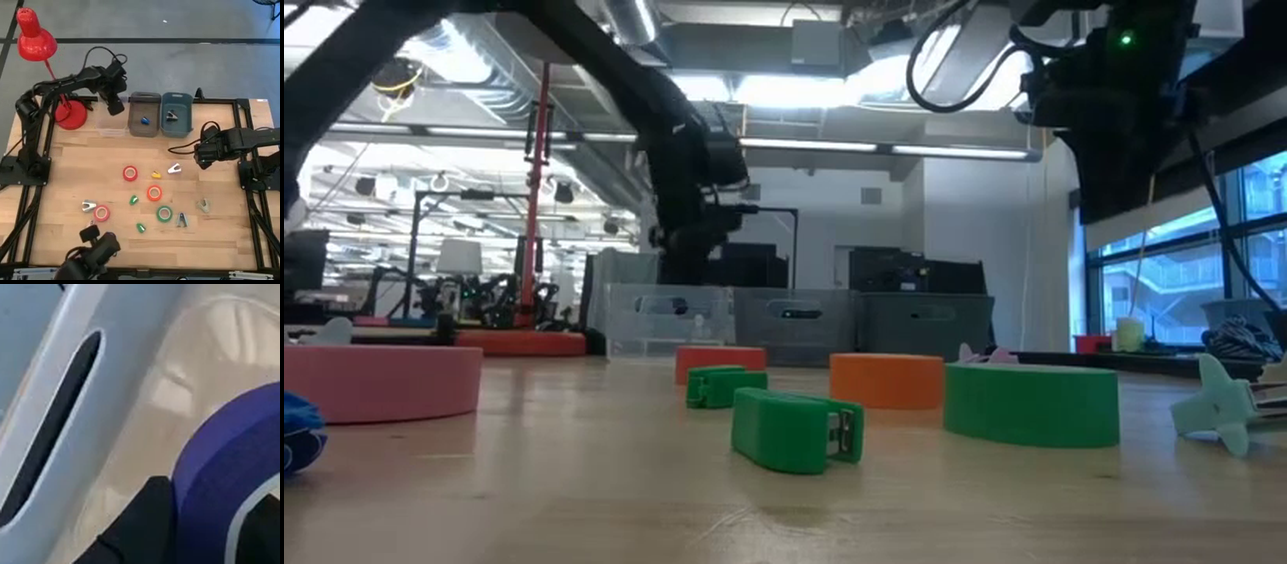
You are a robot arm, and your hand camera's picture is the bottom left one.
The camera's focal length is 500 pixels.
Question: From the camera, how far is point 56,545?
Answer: 0.189 m

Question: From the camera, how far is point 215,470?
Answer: 0.087 m

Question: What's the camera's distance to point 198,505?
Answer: 0.088 m

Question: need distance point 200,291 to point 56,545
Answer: 0.106 m

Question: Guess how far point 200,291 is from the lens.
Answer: 0.167 m

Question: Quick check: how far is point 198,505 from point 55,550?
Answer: 0.115 m

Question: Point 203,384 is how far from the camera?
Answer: 0.174 m

